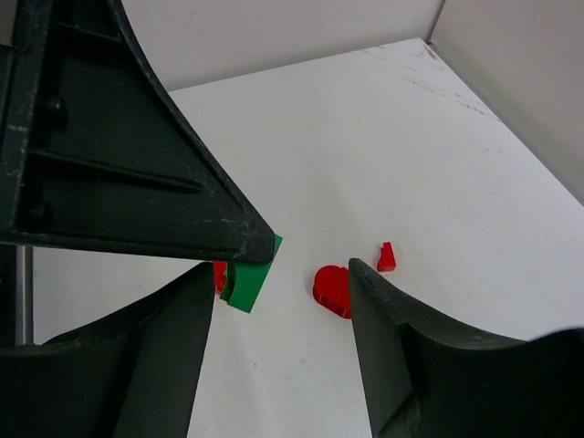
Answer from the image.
Prompt: Which one is more distant from the lens: the tiny red lego near (x=387, y=257) or the surface at (x=125, y=226)?
Response: the tiny red lego near (x=387, y=257)

Prompt: The rounded red lego near (x=332, y=290) is it farther from camera than the surface at (x=302, y=166)?
Response: no

Prompt: From this vantage point, how far off is the surface at (x=398, y=398)? Answer in mm.
Response: 77 millimetres

Prompt: distance camera the surface at (x=277, y=324)
Answer in mm.
Response: 395 millimetres

